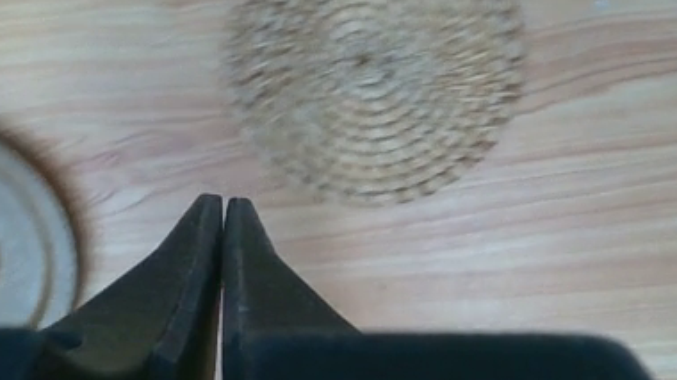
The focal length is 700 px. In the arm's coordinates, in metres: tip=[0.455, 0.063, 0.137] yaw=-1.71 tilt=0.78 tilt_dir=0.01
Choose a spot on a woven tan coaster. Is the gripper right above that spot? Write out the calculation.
Woven tan coaster: pixel (375, 49)
Where the gripper would land: (279, 146)
Error right in the image ≈ 0.035 m
Error up in the image ≈ 0.037 m
Image right, in the arm's axes = (cos(yaw), sin(yaw)) = (cos(-1.71), sin(-1.71)) = (-0.139, -0.990)
Image up, in the arm's axes = (-sin(yaw), cos(yaw)) = (0.990, -0.139)
Move = error right × image right + error up × image up = 0.035 × (-0.139, -0.990) + 0.037 × (0.990, -0.139) = (0.032, -0.040) m
Goal = tip + move = (0.455, 0.063) + (0.032, -0.040) = (0.487, 0.023) m
Distance to move = √(0.032² + (-0.040)²) = 0.051 m
Lined up (within 0.02 m)? 0.051 ≥ 0.02, so no
